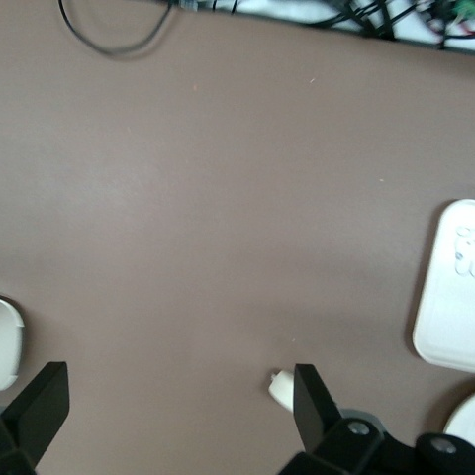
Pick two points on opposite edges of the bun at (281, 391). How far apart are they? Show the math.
Actual size ~ 4.9 cm
Edges: (281, 370), (281, 405)
Apparent size = 405 - 370 = 35 px
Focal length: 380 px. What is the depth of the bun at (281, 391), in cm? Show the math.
Depth = focal length * actual size / apparent size = 380 * 4.9 / 35 = 53.2 cm
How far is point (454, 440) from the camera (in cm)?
9.6
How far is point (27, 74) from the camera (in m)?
0.518
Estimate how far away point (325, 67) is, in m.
0.503
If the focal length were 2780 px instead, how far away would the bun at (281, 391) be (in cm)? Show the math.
Depth = focal length * actual size / apparent size = 2780 * 4.9 / 35 = 389.2 cm
